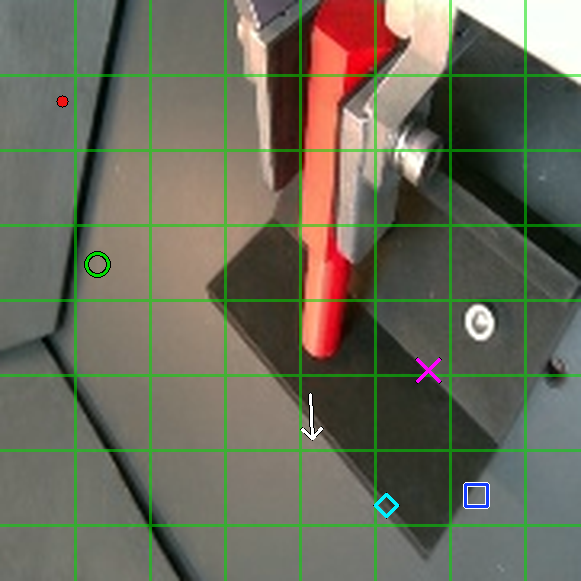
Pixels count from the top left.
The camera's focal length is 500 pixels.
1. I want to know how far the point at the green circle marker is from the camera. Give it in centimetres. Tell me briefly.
Approximately 33.4 cm.
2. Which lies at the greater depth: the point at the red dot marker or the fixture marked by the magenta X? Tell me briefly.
the point at the red dot marker
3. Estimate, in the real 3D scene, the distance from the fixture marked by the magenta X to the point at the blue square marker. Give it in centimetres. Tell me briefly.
Roughly 4.0 cm.
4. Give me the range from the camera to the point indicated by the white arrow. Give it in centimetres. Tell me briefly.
Approximately 23.5 cm.
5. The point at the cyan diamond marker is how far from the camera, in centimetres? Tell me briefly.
Somewhere near 17.0 cm.
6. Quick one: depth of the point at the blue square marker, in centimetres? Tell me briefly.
About 18.8 cm from the camera.
